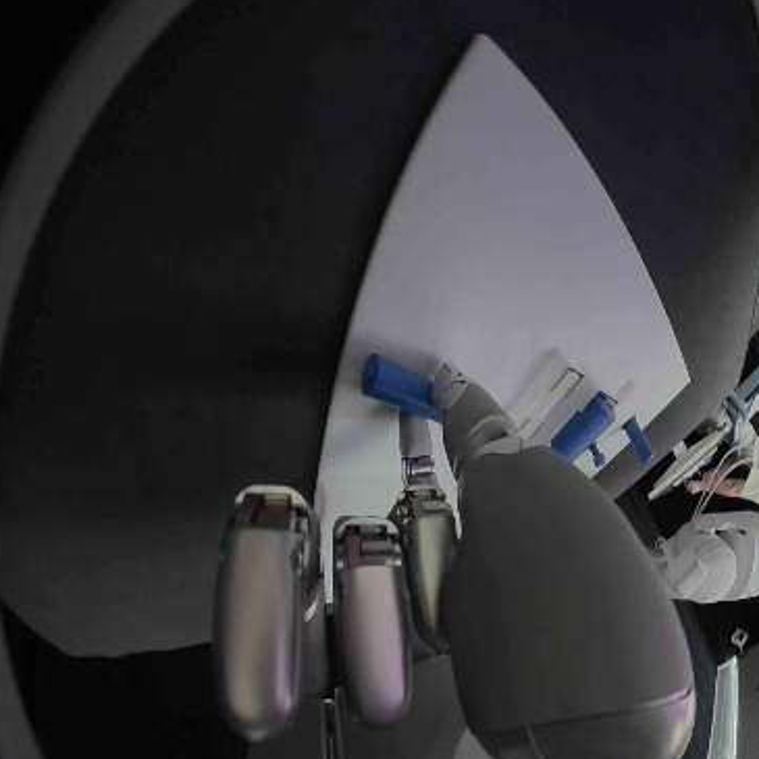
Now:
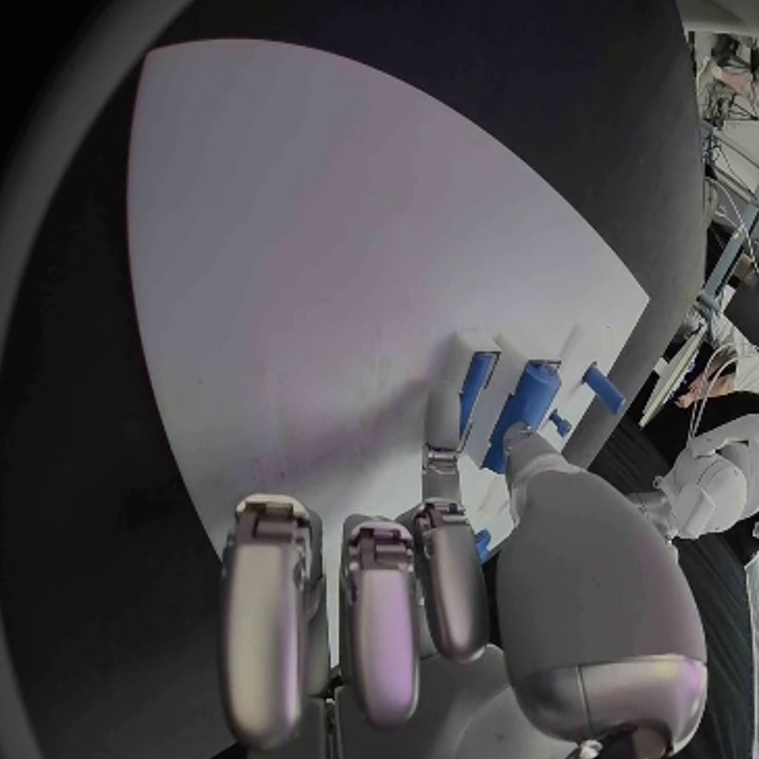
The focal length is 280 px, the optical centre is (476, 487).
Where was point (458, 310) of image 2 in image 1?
[565, 332]
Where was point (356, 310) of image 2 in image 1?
[511, 298]
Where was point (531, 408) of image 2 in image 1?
[591, 429]
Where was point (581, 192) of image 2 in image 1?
[665, 280]
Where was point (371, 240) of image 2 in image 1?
[540, 256]
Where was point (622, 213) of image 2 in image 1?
[688, 304]
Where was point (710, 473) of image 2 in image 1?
[707, 547]
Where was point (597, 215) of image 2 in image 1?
[670, 300]
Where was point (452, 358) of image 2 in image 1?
[548, 366]
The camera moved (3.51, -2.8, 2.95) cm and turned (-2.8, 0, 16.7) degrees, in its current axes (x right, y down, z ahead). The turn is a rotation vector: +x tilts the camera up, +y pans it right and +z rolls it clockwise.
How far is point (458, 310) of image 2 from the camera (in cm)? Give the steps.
Same point in image 1: (565, 332)
Lens distortion: too large to triangulate
Depth ≈ 11.3 cm
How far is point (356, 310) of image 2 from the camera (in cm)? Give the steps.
Same point in image 1: (511, 298)
Lens distortion: too large to triangulate
Depth ≈ 8.2 cm
